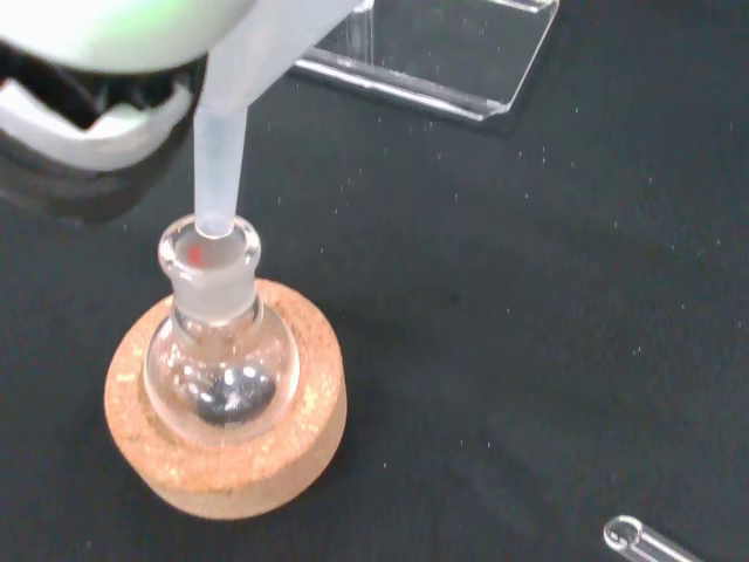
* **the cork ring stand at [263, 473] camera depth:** 22 centimeters
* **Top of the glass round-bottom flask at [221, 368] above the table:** 9 centimeters
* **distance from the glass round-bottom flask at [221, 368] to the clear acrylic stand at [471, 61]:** 23 centimeters
